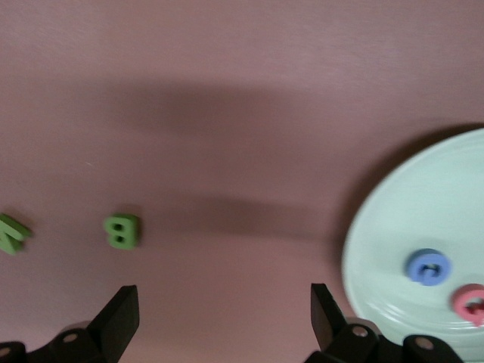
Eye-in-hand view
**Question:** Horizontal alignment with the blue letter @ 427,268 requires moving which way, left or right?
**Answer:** Right.

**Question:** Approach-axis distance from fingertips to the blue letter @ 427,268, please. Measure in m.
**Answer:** 0.068 m.

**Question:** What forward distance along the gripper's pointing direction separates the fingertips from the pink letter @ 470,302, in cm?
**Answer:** 7.4 cm.

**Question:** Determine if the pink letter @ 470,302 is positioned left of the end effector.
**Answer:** No.

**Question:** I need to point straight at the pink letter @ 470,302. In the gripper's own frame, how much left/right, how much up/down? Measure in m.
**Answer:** Right 0.203 m; down 0.051 m.

